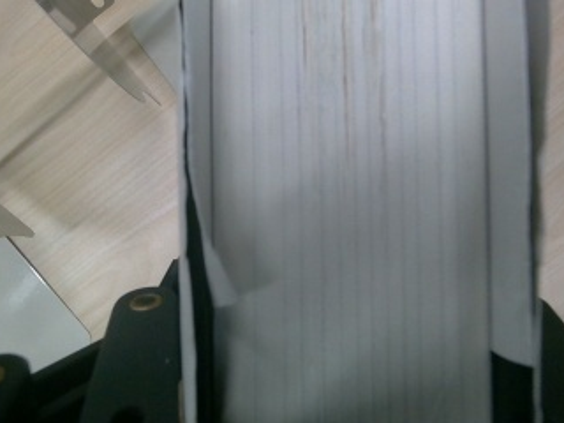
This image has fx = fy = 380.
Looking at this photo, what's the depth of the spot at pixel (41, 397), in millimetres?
61 millimetres
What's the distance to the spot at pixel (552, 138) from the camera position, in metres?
0.282 metres
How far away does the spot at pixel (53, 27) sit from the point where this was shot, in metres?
0.269 metres
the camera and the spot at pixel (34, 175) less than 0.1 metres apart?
no
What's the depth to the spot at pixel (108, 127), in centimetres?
27.0 centimetres
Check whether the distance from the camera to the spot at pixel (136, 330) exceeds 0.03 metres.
yes
